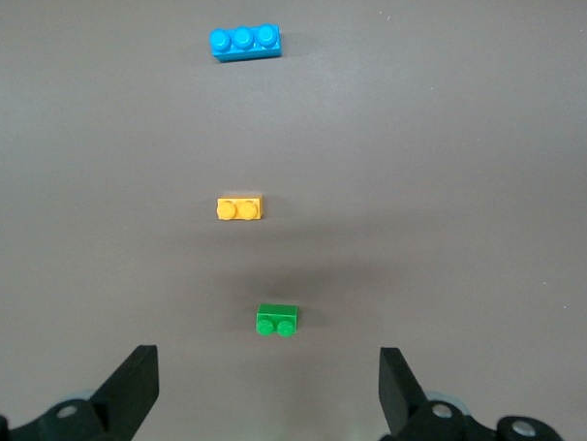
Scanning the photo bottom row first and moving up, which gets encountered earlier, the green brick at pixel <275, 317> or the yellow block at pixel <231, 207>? The green brick.
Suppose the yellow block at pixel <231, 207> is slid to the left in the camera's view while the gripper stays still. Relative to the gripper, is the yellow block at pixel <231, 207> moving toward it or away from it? Away from it.
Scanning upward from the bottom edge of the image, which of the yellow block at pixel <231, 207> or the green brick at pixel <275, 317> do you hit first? The green brick.
